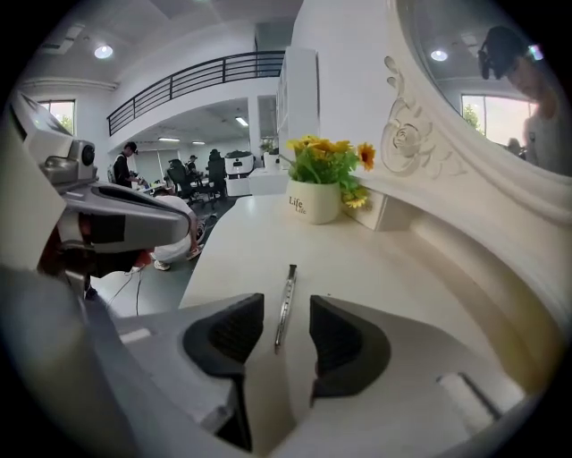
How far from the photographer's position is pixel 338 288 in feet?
0.435

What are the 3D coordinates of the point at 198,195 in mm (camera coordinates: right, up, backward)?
(-2066, 811, -2759)

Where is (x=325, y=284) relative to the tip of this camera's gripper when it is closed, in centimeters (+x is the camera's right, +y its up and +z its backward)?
(4.8, -0.6, -3.1)

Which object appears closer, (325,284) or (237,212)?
(325,284)

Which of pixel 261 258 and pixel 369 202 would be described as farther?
pixel 369 202

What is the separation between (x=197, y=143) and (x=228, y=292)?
5755mm

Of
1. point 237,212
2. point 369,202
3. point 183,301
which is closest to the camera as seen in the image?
point 183,301

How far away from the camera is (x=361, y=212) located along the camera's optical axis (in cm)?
25.0

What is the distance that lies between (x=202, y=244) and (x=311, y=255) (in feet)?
5.388

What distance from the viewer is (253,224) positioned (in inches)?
10.52

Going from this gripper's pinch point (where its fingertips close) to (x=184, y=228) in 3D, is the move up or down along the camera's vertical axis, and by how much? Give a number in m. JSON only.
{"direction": "up", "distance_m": 0.055}

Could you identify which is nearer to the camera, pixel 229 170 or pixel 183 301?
pixel 183 301

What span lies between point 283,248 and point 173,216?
5.61 inches

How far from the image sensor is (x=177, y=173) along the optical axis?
2117mm

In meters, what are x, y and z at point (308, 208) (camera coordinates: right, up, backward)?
(0.039, 0.040, -0.249)

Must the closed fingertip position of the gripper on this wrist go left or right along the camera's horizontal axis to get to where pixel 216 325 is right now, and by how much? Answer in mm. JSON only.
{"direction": "left", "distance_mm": 29}

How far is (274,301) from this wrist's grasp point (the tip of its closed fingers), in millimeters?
24

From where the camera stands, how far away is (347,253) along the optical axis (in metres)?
0.182

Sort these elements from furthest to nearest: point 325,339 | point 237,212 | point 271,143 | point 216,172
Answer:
point 216,172 → point 271,143 → point 237,212 → point 325,339

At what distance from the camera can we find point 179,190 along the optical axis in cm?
237.0

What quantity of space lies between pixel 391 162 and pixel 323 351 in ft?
1.235

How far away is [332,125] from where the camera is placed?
695 millimetres

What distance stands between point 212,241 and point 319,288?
0.190 meters

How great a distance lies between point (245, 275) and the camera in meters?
0.152

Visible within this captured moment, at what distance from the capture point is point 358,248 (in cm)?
19.1

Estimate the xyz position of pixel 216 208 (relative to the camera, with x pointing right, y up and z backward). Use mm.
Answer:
(-1519, 459, -2675)

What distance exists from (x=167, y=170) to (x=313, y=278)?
3.300 m
